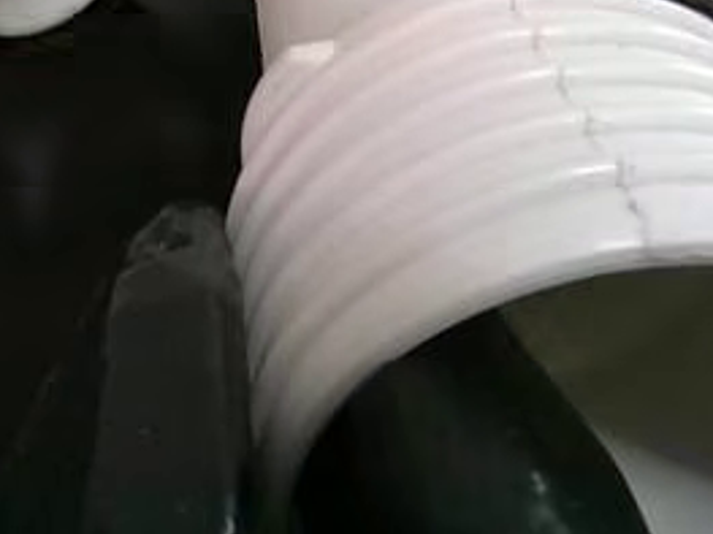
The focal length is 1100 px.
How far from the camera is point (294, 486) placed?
0.069 meters

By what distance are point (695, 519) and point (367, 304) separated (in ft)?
0.133

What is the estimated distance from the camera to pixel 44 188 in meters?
0.142

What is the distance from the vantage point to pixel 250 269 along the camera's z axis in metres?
0.076

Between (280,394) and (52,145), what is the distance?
9.0cm

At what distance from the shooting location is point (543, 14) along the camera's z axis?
0.079m

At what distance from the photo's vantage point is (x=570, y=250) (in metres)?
0.064

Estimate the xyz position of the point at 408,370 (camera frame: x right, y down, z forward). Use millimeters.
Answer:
(3, 6, 65)

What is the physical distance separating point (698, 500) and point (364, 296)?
40 millimetres

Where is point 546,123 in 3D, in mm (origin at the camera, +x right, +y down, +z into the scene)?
(12, -9, 71)

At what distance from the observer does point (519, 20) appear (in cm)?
7.9

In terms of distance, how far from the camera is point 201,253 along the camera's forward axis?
0.073m

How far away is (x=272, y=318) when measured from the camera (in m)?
0.072

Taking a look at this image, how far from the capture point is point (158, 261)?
0.233 ft

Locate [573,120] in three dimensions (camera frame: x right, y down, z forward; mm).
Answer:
(13, -9, 71)

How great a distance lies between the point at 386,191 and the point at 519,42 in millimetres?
15
